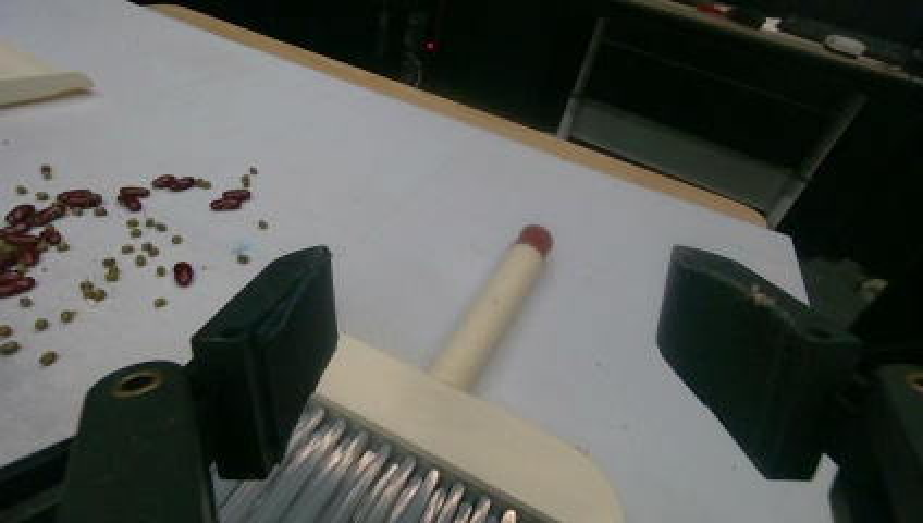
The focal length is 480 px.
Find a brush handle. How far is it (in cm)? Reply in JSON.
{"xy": [469, 347], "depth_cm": 23.2}
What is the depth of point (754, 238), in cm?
39.5
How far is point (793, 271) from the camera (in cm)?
36.4
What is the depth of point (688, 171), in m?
1.62
